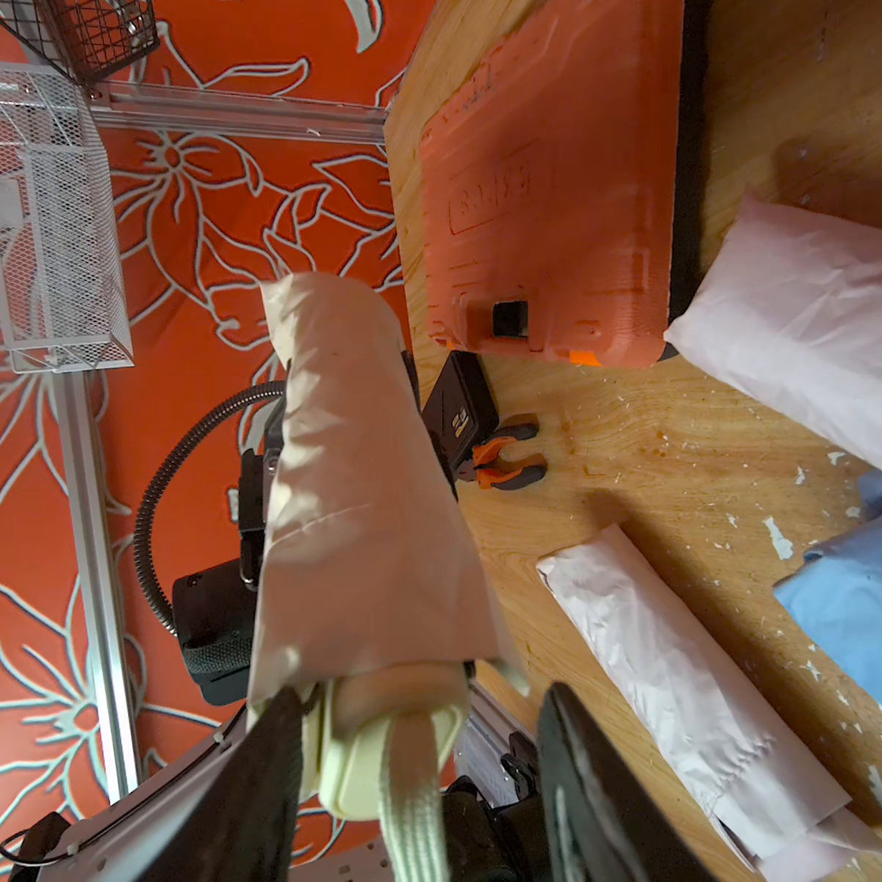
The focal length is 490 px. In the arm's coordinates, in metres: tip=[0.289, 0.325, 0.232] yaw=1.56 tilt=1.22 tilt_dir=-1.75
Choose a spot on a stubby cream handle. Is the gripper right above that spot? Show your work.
Stubby cream handle: pixel (360, 765)
Going straight down, the gripper lands at: (428, 711)
Offset right in the image ≈ 0.000 m
Offset up in the image ≈ -0.008 m
Image right, in the arm's axes = (cos(yaw), sin(yaw)) = (cos(1.56), sin(1.56)) = (0.011, 1.000)
Image up, in the arm's axes = (-sin(yaw), cos(yaw)) = (-1.000, 0.011)
Move = offset right × image right + offset up × image up = 0.000 × (0.011, 1.000) + (-0.008) × (-1.000, 0.011) = (0.008, 0.000) m
New position = tip + move = (0.289, 0.325) + (0.008, 0.000) = (0.297, 0.325) m
Distance to move = √(0.008² + 0.000²) = 0.008 m
Lined up (within 0.02 m)? 0.008 < 0.02, so yes
